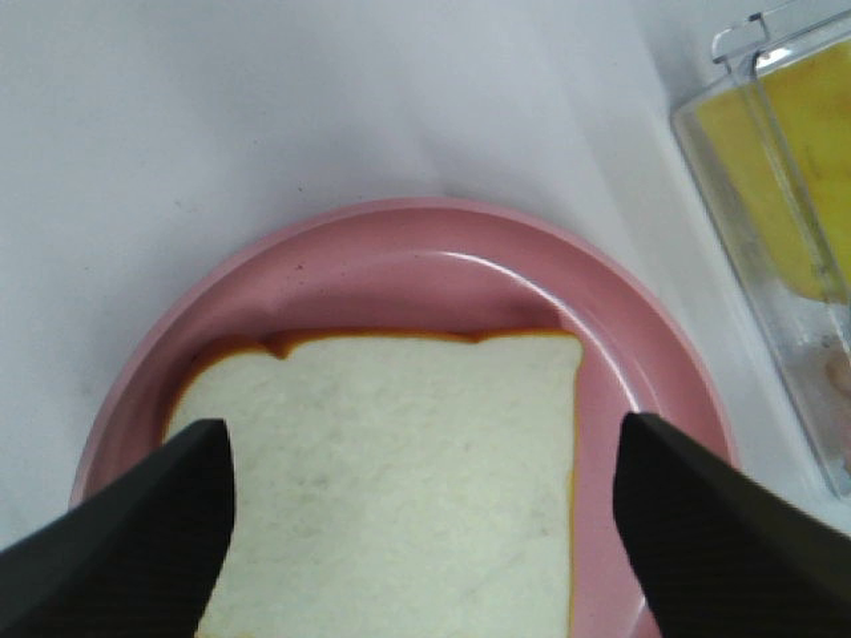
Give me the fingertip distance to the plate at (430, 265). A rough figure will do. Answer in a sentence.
The gap from the gripper tips to the plate at (430, 265) is around 11 centimeters.
